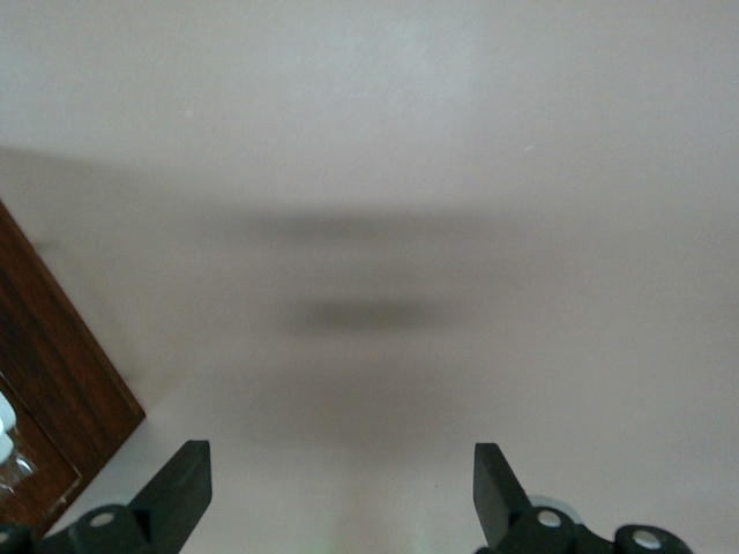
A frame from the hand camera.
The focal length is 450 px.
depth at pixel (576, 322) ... 49.6 cm
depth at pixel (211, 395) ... 54.6 cm
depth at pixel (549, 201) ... 44.9 cm
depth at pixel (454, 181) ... 44.5 cm
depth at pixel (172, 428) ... 56.7 cm
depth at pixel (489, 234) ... 46.3 cm
